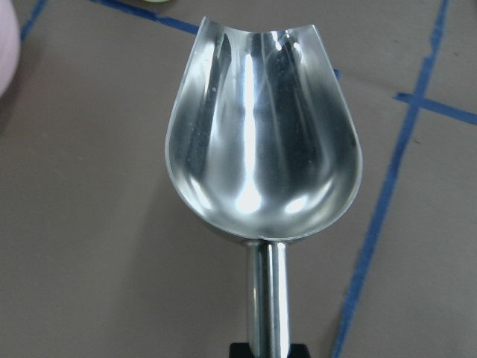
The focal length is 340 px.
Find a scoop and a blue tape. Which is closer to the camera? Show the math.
Scoop: at (264, 160), depth ≈ 16.4 cm
Blue tape: at (416, 101), depth ≈ 31.2 cm
Comparison: 16.4 < 31.2
Answer: scoop
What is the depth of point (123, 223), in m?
0.311
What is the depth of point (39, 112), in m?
0.343
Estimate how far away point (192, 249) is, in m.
0.301
